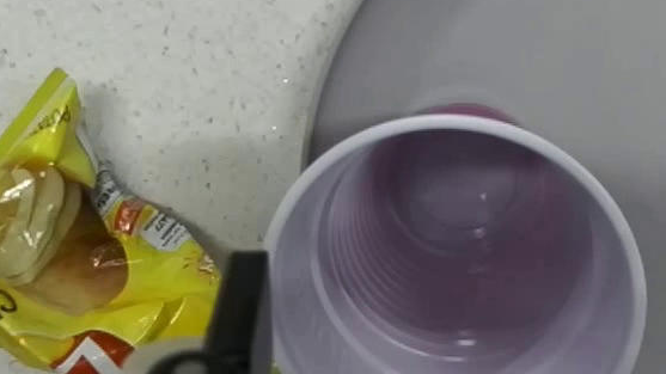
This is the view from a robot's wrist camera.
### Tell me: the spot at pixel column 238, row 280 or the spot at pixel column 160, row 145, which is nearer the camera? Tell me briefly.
Looks like the spot at pixel column 238, row 280.

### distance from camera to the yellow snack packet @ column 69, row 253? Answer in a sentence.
Its depth is about 0.305 meters.

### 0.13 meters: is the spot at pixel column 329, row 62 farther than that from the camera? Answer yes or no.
Yes.

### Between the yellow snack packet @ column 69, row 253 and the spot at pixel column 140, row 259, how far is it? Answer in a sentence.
I get 0.025 meters.

